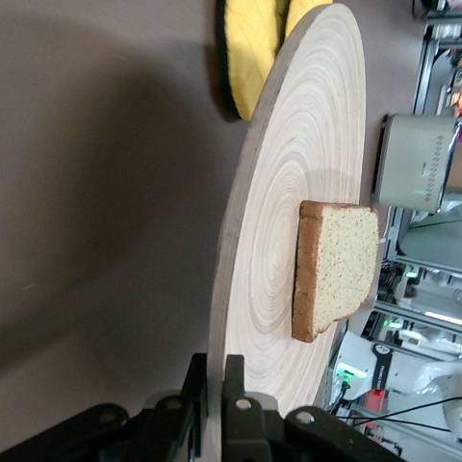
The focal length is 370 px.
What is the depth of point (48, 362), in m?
0.215
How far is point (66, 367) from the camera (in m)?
0.228
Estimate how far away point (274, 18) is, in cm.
32.7
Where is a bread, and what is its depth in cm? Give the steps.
Position in the image: (337, 233)
Endpoints: (332, 321), (340, 204)
Apparent span = √((340 - 332)² + (321 - 204)²) = 117 px
Physical span ≈ 9.1 cm
Distance from the camera = focal length × physical span / apparent span = 370 × 9.1 / 117 = 28.8 cm
